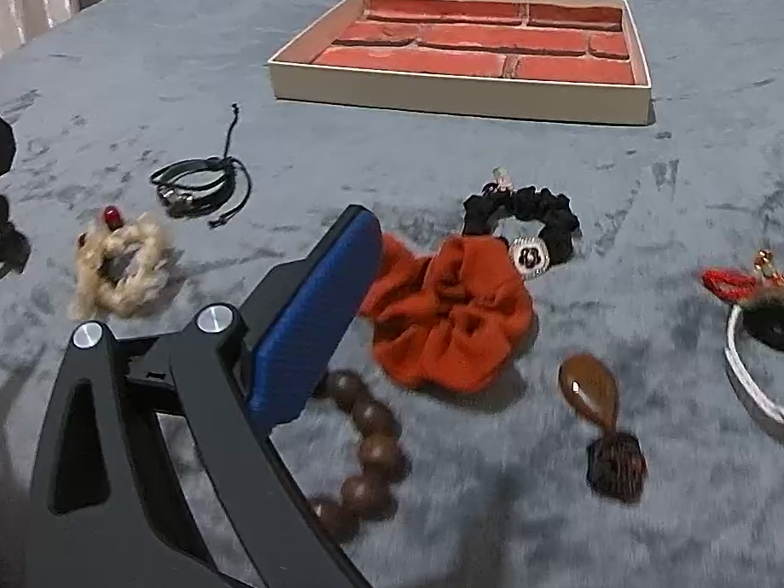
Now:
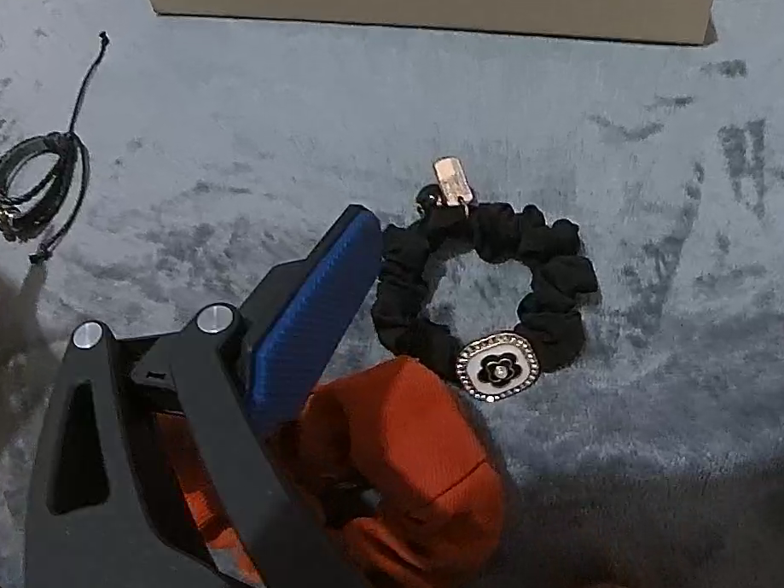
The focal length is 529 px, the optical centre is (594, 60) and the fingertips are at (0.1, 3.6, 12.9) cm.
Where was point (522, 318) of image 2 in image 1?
[541, 237]
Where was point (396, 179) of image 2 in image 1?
[467, 184]
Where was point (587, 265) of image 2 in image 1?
[575, 216]
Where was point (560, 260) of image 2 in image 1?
[561, 211]
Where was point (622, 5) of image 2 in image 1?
[595, 100]
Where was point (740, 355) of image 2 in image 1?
[657, 258]
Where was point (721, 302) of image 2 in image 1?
[647, 236]
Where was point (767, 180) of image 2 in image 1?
[677, 186]
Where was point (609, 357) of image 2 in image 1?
[586, 259]
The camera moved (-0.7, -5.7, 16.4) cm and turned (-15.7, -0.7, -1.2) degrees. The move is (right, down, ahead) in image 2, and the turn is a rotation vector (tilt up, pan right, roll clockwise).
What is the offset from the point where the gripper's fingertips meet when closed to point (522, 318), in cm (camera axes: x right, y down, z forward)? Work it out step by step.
In image 1: (541, 237)
Lens distortion: large, but it has little effect on this depth
Corrected for the turn = (541, 237) rotated by (15.7, 0.7, 1.2) degrees = (548, 85)
Parallax in y = 85 - 318 = -233 px
Pixels from centre = 85 - 60 = 25 px
Depth = (focal length × move down - pixels from centre × move ahead) / parallax = (529 × (-5.7) - 25 × 16.4) / (-233) = (-3015.3 - 410) / (-233) = -3425.3 / (-233) = 14.7 cm
Right of the camera ≈ -2.2 cm
Down from the camera ≈ 7.9 cm
From the fingertips = (right, down, depth) - fingertips = (-2.2, 7.9, 14.7) - (0.1, 3.6, 12.9) = (-2.3, 4.3, 1.8) cm
Between the fingers? no
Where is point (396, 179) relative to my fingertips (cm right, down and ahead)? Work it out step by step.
In image 1: (467, 184)
Lens distortion: large, but it has little effect on this depth
Corrected for the turn = (467, 184) rotated by (15.7, 0.7, 1.2) degrees = (476, 34)
Parallax in y = 34 - 179 = -145 px
Pixels from centre = 34 - 60 = -26 px
Depth = (focal length × move down - pixels from centre × move ahead) / parallax = (529 × (-5.7) - (-26) × 16.4) / (-145) = (-3015.3 - (-426.4)) / (-145) = -2588.9 / (-145) = 17.9 cm
Right of the camera ≈ -7.2 cm
Down from the camera ≈ 4.3 cm
From the fingertips = (right, down, depth) - fingertips = (-7.2, 4.3, 17.9) - (0.1, 3.6, 12.9) = (-7.3, 0.7, 5.0) cm
Between the fingers? no
